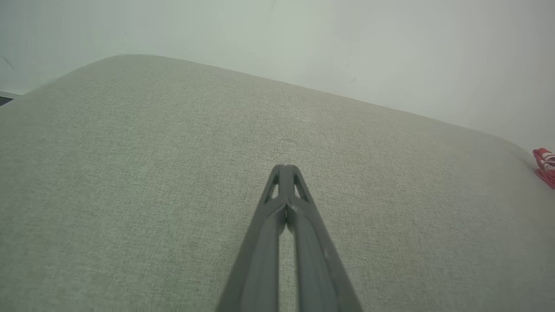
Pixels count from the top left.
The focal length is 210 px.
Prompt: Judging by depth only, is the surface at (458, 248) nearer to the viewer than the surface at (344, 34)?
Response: Yes.

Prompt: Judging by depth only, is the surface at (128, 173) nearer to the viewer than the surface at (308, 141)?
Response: Yes.

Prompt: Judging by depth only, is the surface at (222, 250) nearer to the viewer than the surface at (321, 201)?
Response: Yes.

